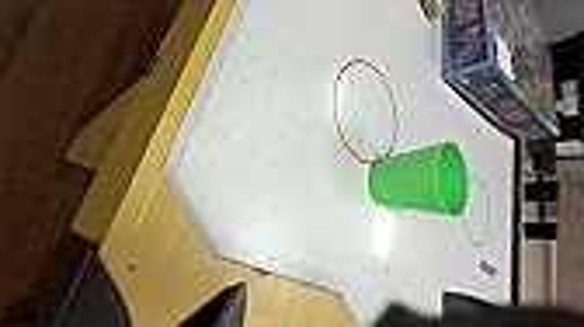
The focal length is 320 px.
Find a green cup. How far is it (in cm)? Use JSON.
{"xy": [418, 182], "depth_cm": 31.2}
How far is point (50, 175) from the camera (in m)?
0.78
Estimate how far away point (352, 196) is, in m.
0.35
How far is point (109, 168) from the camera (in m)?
0.26
